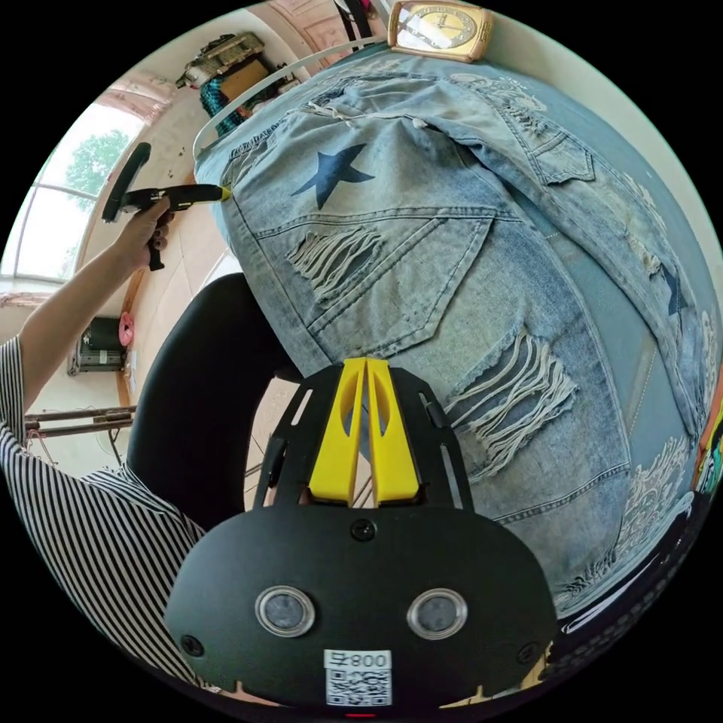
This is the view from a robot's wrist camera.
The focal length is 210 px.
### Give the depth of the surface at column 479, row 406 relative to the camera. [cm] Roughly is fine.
14 cm

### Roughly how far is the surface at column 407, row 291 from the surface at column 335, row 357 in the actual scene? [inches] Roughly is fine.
3 in

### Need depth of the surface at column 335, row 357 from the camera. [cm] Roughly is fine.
17 cm

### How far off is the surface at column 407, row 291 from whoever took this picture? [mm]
159 mm

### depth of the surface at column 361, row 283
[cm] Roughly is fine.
17 cm

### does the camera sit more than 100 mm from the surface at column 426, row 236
Yes

